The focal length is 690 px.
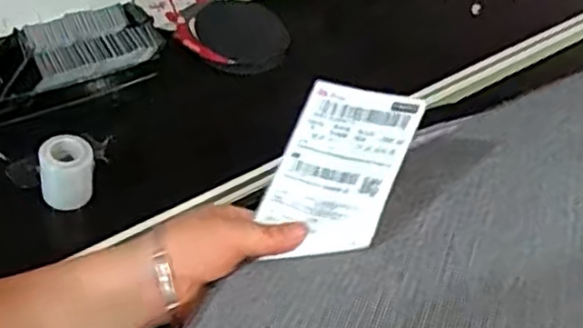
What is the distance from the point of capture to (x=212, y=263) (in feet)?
1.40

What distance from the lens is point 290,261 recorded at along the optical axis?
0.44 metres

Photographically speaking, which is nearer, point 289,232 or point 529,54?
point 289,232

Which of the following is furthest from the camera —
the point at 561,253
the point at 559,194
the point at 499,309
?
the point at 559,194

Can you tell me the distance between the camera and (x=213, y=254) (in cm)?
42.8

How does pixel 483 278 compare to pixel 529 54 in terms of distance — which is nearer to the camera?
pixel 483 278

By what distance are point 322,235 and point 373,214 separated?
0.109ft

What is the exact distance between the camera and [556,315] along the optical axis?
382mm

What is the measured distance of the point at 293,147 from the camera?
1.545 ft

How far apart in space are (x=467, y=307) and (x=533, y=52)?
28.40 inches

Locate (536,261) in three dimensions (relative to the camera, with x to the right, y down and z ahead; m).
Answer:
(0.136, 0.057, 0.421)

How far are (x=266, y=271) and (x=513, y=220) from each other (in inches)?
6.13

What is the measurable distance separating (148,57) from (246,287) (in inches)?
18.24

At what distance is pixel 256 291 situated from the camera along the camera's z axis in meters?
0.41

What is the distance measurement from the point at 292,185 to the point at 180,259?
0.299 feet

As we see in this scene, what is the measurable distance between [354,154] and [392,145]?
0.02m

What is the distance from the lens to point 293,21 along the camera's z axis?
105.9 centimetres

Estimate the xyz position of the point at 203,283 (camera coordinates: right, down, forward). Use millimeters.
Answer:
(-54, 75, 424)

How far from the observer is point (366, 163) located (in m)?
0.45

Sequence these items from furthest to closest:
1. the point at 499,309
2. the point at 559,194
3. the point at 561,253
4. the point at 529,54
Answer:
the point at 529,54 > the point at 559,194 > the point at 561,253 > the point at 499,309

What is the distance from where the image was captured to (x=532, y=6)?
1184mm

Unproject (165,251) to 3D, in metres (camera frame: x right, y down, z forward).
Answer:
(-0.077, 0.053, 0.416)
